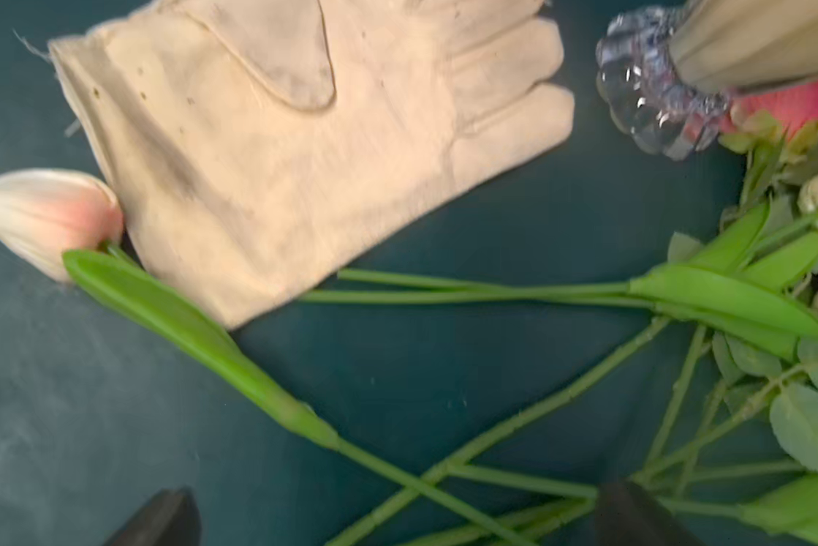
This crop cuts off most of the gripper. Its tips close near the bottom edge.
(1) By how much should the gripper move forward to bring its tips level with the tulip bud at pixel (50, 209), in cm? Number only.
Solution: 10.6
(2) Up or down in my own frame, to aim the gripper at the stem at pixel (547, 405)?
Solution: down
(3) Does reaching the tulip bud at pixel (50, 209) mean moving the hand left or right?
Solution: left
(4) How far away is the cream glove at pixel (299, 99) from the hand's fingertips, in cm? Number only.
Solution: 19.0
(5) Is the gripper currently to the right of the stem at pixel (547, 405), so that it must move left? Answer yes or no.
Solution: No.
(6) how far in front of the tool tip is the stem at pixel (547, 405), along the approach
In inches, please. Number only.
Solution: 5.1
